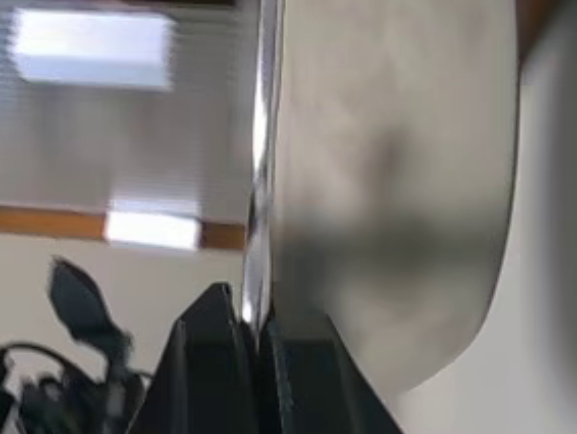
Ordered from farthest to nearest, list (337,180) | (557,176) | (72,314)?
(72,314) → (557,176) → (337,180)

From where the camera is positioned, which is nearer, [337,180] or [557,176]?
[337,180]

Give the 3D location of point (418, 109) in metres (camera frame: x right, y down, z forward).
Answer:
(0.017, -0.014, 0.108)

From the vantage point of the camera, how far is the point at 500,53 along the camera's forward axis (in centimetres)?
11.5

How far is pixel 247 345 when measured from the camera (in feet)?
0.31

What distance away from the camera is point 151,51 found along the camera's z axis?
0.33m

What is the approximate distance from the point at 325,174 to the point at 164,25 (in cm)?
24.3

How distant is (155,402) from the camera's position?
81 mm

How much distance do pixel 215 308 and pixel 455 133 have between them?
40mm

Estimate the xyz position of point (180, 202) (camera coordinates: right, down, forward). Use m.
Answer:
(-0.075, -0.010, 0.551)

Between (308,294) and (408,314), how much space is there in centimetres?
1.7

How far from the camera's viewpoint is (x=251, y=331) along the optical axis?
0.10m

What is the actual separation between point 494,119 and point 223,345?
50 millimetres

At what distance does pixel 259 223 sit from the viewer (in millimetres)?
108

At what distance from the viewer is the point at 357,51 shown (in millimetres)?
105

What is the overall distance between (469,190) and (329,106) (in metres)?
0.02

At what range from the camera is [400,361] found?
124mm

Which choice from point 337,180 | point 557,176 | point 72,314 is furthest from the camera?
point 72,314

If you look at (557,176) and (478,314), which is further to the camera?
(557,176)

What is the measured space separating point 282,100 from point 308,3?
0.01 meters

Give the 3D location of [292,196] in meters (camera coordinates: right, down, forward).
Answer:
(0.000, -0.003, 0.105)

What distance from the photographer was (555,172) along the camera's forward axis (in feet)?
0.88
